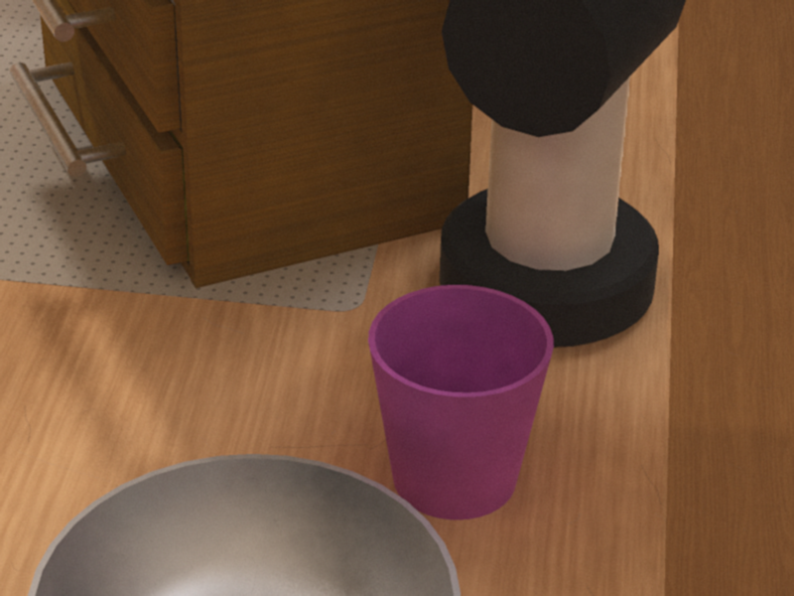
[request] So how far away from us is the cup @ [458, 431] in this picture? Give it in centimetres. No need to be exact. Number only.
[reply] 87
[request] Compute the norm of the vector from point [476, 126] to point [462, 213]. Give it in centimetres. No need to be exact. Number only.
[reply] 16
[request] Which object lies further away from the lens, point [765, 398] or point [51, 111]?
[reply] point [765, 398]
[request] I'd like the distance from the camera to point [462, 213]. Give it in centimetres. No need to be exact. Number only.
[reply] 106
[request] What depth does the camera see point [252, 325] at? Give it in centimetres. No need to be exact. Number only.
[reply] 104
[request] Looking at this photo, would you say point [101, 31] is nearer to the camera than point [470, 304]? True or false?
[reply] False
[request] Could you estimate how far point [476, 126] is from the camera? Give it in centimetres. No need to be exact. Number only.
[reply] 121
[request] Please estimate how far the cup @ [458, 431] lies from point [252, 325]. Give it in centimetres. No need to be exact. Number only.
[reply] 20
